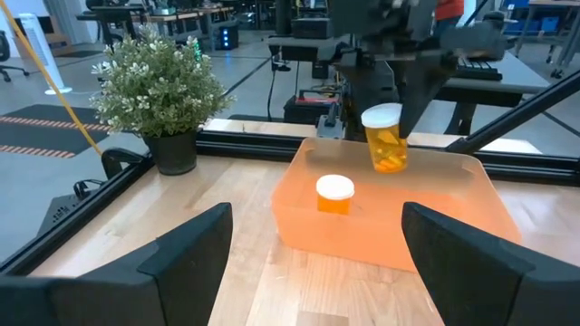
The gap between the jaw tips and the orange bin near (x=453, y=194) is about 39.3 centimetres.
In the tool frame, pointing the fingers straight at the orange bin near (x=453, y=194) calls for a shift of 22.6 centimetres to the right and 13.1 centimetres down.
